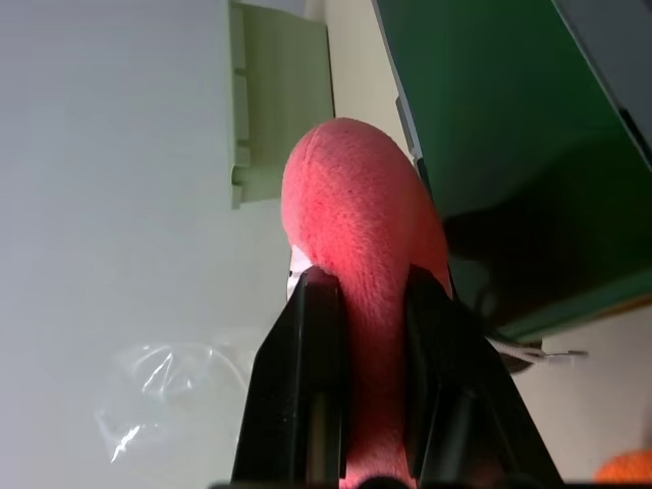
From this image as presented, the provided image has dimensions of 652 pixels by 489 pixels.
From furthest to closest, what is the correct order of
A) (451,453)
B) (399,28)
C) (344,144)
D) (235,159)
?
(235,159)
(399,28)
(344,144)
(451,453)

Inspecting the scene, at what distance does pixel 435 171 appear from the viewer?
168 mm

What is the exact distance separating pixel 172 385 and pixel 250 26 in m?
0.447

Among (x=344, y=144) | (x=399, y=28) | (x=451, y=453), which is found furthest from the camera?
(x=399, y=28)

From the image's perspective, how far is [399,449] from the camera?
0.238ft

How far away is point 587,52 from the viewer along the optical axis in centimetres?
9.8

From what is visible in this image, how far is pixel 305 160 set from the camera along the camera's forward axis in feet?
0.287

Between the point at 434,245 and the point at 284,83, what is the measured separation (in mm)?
482

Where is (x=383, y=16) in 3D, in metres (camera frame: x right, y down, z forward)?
(0.031, -0.123, 0.212)

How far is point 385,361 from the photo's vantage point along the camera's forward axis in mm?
72

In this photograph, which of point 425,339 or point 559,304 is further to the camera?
point 559,304

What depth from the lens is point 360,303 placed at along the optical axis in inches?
2.88

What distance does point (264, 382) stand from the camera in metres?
0.061

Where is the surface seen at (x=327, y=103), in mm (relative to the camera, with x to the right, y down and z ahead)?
(2, -191, 538)

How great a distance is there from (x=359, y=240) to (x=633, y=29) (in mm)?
79

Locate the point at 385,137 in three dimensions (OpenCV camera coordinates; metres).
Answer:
(0.014, -0.025, 0.093)

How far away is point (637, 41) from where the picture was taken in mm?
87

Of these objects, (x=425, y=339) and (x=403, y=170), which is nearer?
(x=425, y=339)

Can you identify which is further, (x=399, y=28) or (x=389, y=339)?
(x=399, y=28)

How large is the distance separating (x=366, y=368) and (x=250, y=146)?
44.3 centimetres

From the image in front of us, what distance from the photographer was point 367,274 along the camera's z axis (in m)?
0.074

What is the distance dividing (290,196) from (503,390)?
0.057 metres
